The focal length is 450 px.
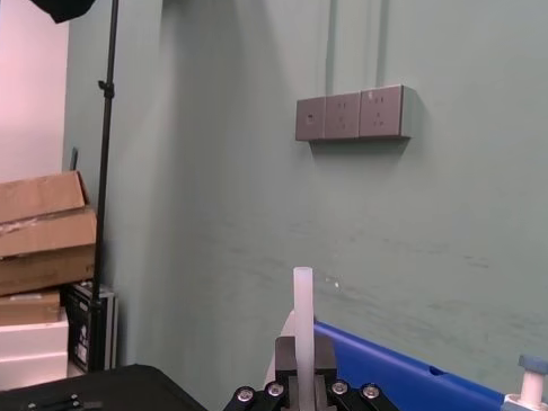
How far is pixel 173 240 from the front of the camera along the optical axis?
1.451 metres

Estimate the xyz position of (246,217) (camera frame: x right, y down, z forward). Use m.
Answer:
(-0.070, 0.031, 1.138)

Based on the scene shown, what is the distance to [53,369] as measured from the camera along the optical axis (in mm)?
1662

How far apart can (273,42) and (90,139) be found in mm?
1419

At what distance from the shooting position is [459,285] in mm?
699

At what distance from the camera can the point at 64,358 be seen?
1.674 meters

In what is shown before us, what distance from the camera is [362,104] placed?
0.799 m

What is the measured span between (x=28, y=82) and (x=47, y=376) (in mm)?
1583

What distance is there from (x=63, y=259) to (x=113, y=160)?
0.452 meters

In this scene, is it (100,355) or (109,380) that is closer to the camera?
(109,380)

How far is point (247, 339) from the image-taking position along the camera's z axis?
113.0 centimetres

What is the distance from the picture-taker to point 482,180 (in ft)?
2.195

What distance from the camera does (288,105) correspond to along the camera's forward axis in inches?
40.03

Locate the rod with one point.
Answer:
(302, 325)

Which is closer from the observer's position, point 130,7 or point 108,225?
point 130,7

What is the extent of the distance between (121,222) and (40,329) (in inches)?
19.14

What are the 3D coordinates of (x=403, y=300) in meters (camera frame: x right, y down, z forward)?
(0.225, 0.165, 0.778)

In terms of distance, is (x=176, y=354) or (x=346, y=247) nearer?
(x=346, y=247)
